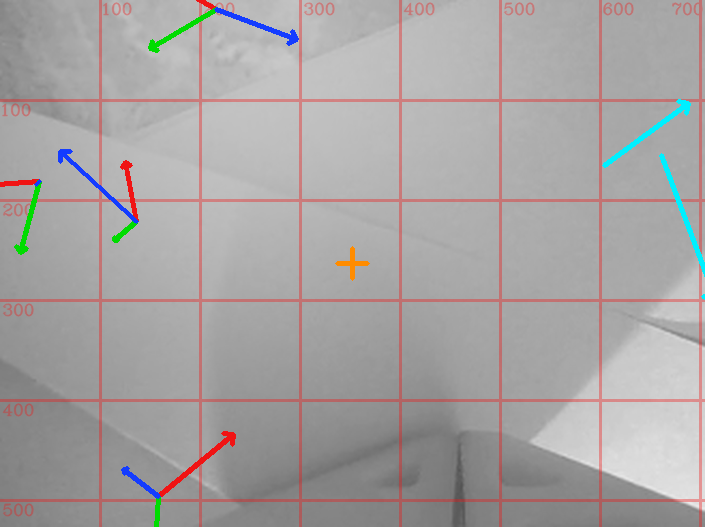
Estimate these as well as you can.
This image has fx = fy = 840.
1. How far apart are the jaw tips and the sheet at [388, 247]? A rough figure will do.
roughly 30 millimetres
